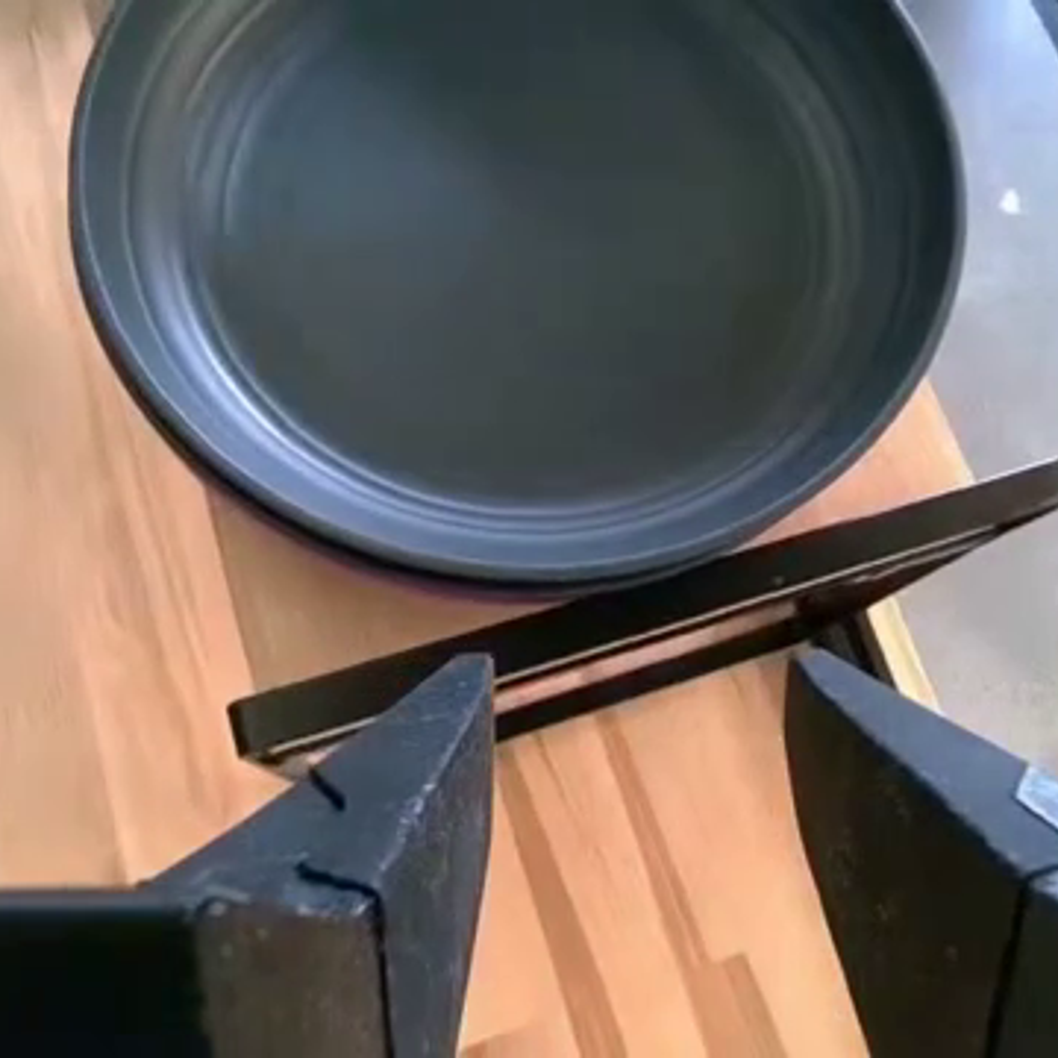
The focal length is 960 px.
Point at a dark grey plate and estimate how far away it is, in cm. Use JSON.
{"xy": [521, 248], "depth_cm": 22.6}
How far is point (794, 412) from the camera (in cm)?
20.6
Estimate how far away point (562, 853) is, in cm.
35.9
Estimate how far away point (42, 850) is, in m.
0.331
